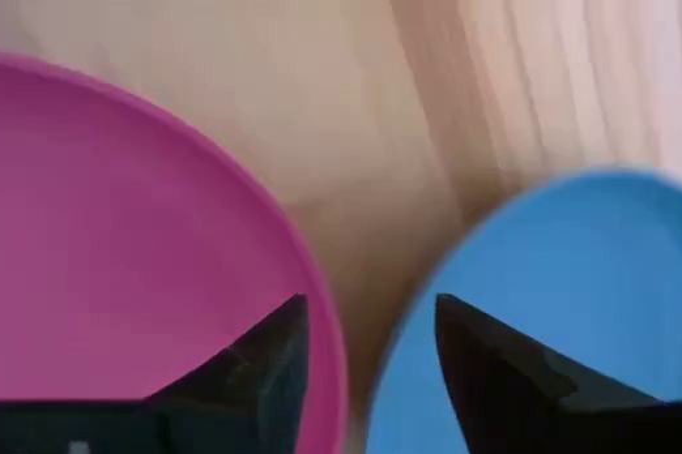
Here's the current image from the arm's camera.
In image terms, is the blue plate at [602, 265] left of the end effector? No
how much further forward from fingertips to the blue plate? 96 mm
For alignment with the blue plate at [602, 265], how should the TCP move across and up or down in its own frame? 122 mm right; 30 mm down
